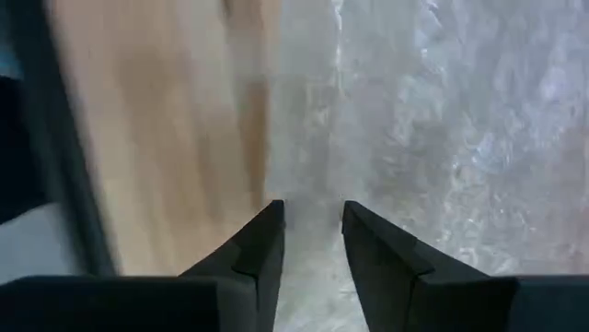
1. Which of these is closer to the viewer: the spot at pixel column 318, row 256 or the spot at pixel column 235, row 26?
The spot at pixel column 235, row 26.
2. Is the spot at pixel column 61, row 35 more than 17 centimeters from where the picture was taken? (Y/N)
N.
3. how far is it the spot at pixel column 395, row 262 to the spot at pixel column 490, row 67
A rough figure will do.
8 centimeters.
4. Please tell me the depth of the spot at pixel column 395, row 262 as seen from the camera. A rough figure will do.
7 centimeters.
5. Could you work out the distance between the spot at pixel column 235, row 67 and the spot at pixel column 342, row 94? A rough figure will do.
4 centimeters.
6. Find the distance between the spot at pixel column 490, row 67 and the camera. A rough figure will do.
10 centimeters.
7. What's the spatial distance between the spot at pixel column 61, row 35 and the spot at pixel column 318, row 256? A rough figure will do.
11 centimeters.
